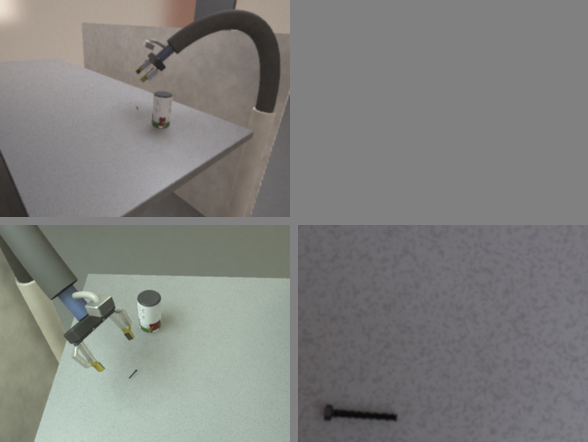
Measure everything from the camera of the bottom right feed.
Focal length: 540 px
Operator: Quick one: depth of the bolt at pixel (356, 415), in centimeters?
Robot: 24.7 centimeters.
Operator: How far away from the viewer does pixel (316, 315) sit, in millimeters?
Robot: 264 millimeters.
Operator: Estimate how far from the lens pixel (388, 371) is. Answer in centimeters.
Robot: 25.8 centimeters.
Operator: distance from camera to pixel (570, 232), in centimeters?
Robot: 28.7 centimeters.
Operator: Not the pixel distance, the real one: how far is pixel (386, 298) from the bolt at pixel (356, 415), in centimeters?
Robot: 5.9 centimeters.
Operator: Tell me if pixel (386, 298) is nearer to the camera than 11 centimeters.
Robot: Nope.
